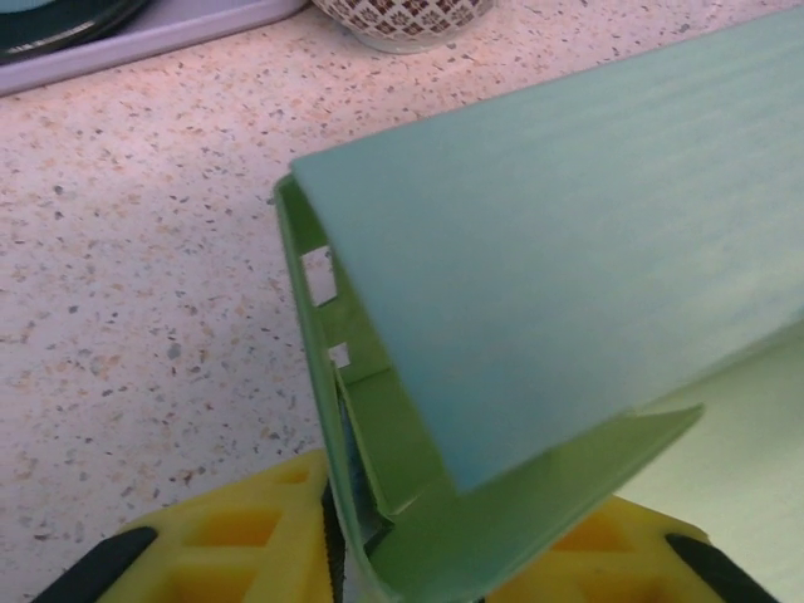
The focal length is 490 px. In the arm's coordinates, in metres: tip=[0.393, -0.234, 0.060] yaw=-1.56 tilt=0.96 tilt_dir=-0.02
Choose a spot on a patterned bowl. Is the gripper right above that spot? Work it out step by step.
Patterned bowl: pixel (392, 25)
Spot straight below the gripper: (408, 480)
Offset right in the image ≈ -0.005 m
Offset up in the image ≈ 0.160 m
Image right, in the arm's axes = (cos(yaw), sin(yaw)) = (cos(-1.56), sin(-1.56)) = (0.011, -1.000)
Image up, in the arm's axes = (-sin(yaw), cos(yaw)) = (1.000, 0.011)
Move = offset right × image right + offset up × image up = -0.005 × (0.011, -1.000) + 0.160 × (1.000, 0.011) = (0.160, 0.007) m
Target = tip + move = (0.393, -0.234) + (0.160, 0.007) = (0.553, -0.227) m
Distance to move = √(0.160² + 0.007²) = 0.160 m
Lined up (within 0.02 m)? 0.160 ≥ 0.02, so no
